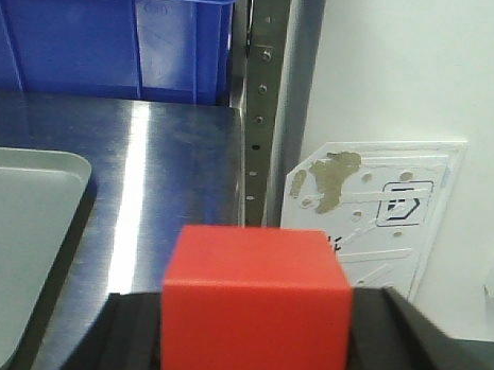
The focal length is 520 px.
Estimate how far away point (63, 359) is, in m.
0.312
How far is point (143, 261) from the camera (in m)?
0.384
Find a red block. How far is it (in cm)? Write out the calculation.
Pixel: (257, 297)
Opposite edges: (162, 335), (347, 342)
Span in the image = √((347 − 162)² + (342 − 335)²) = 185 px
Physical span ≈ 3.2 cm
Distance from the camera = focal length × physical span ÷ span in the image = 520 × 3.2 ÷ 185 = 9.0 cm
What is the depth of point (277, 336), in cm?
8.9
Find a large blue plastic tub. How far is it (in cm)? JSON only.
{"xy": [130, 23], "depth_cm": 53.7}
